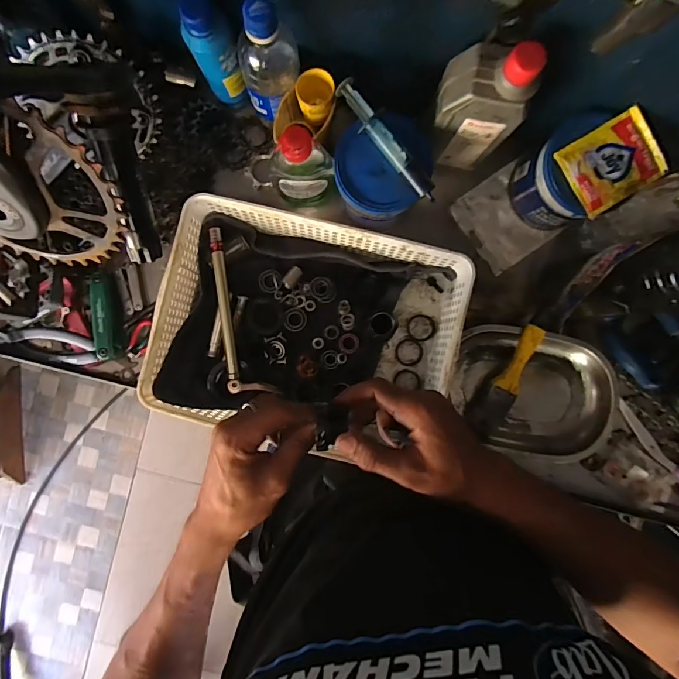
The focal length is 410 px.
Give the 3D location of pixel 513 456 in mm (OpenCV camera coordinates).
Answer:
(211, 142, 513)

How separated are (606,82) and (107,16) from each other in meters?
0.52

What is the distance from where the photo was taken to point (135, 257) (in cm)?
32.8

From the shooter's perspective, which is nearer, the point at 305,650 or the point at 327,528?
the point at 305,650

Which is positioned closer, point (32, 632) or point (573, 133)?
point (573, 133)

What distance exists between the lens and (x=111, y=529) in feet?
4.44

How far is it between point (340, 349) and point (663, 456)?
1.406ft

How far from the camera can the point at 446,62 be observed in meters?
0.41

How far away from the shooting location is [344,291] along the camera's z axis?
51.5cm

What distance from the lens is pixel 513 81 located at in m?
0.36

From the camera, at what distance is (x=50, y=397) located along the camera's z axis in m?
1.35

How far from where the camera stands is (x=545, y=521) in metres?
0.35

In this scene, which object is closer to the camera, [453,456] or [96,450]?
[453,456]

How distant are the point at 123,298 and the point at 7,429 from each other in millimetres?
1181

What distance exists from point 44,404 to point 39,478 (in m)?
0.25

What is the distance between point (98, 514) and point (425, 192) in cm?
149.7

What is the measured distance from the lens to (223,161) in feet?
1.65

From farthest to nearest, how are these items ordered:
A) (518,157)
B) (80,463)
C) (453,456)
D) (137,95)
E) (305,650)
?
(80,463)
(518,157)
(137,95)
(453,456)
(305,650)

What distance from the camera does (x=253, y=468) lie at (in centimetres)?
32.4

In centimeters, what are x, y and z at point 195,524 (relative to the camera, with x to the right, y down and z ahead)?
(-12.1, 15.3, 33.4)

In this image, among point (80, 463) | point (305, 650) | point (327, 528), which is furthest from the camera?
point (80, 463)

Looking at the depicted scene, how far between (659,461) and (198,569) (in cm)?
55.7

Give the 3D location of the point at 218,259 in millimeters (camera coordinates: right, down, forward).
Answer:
(-148, -98, 480)
